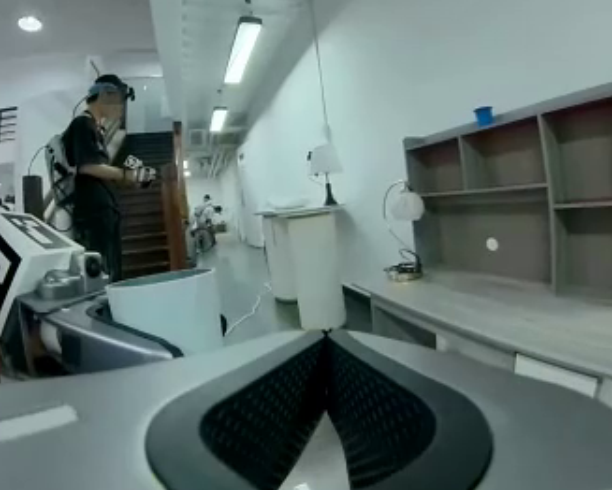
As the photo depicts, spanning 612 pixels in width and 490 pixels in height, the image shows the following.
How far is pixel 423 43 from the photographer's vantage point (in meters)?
1.034

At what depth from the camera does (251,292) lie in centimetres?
256.5

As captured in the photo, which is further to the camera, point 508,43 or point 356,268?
point 356,268

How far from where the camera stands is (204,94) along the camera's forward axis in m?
3.562

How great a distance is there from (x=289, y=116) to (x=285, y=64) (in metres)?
0.565

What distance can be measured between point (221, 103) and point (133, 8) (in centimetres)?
182.9

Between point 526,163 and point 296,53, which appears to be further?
point 296,53

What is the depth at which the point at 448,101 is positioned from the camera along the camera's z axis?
3.320 ft

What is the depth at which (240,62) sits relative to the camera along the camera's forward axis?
7.607 feet

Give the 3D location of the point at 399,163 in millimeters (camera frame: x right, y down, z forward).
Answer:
(496, -426, 1401)

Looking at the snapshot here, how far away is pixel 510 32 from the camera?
665 millimetres

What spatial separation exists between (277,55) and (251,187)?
1.916m

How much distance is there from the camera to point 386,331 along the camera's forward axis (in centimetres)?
115.3

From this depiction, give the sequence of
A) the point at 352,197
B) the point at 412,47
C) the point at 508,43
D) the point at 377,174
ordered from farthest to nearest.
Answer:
the point at 352,197 > the point at 377,174 > the point at 412,47 > the point at 508,43

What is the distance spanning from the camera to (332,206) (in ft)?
5.323

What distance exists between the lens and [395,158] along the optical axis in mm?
1417

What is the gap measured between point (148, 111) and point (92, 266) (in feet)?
17.616

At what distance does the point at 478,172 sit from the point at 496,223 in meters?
0.211

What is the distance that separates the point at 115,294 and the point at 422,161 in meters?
1.280

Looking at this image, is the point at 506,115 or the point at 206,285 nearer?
the point at 206,285

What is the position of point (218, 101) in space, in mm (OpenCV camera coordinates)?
(-1363, -2102, 3830)

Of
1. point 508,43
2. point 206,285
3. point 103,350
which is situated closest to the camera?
point 103,350

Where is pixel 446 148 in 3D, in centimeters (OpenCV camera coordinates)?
(60.6, -40.5, 107.9)
